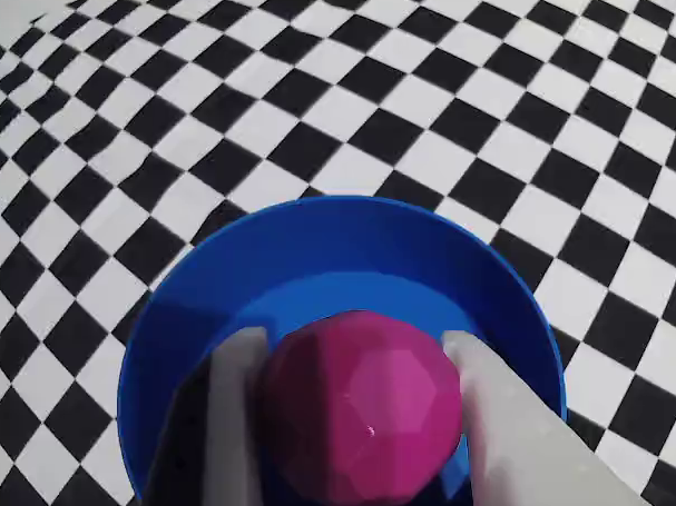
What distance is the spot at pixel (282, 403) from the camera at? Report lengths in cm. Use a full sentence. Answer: Looking through the camera, the spot at pixel (282, 403) is about 9.4 cm away.
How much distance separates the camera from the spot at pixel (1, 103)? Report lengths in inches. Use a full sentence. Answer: Measured from the camera, the spot at pixel (1, 103) is 9.9 in away.
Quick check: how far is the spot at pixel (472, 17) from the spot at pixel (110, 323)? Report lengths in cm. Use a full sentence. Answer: Measured in 3D, the distance from the spot at pixel (472, 17) to the spot at pixel (110, 323) is 19.1 cm.
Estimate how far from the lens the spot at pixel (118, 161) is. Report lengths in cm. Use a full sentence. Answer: Relative to the camera, the spot at pixel (118, 161) sits at a depth of 22.1 cm.
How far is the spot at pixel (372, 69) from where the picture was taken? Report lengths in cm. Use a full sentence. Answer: Along the camera's viewing axis, the spot at pixel (372, 69) is 23.1 cm out.
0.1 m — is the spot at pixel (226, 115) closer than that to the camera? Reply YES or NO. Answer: NO
